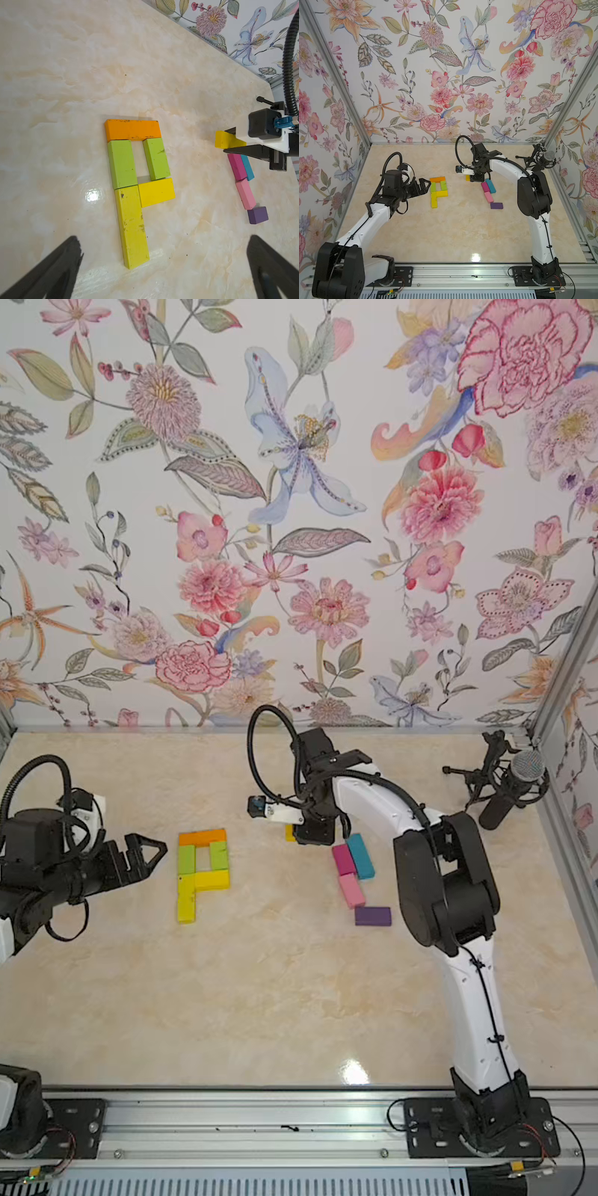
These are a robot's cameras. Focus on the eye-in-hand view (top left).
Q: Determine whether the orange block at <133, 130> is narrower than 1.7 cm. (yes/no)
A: No.
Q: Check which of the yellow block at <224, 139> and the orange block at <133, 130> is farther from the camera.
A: yellow block
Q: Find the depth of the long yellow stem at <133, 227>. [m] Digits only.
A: 0.213
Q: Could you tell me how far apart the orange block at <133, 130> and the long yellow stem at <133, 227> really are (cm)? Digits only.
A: 12.3
